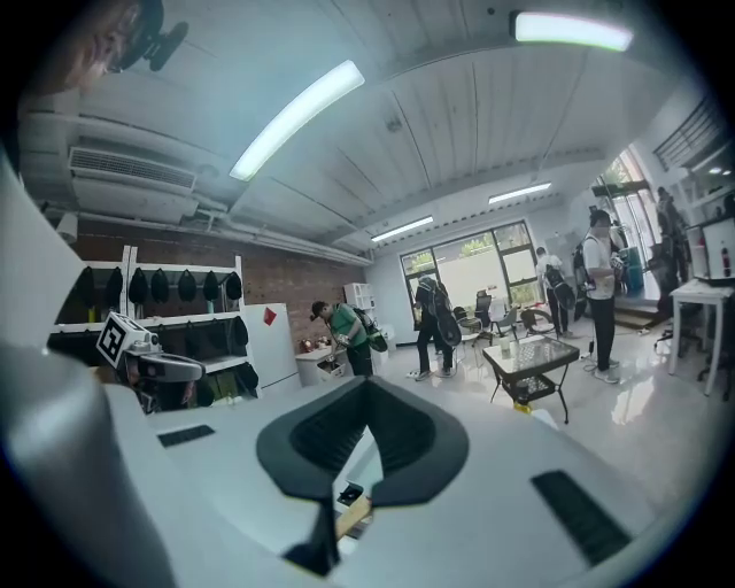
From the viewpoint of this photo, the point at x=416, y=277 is 15.1 feet away.
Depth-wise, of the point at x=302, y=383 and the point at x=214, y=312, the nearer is the point at x=214, y=312.
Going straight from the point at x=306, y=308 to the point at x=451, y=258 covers 12.0 feet.
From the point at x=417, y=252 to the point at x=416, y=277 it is 2.3 feet.
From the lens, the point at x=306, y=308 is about 9.7 feet away.
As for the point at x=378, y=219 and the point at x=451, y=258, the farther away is the point at x=451, y=258.
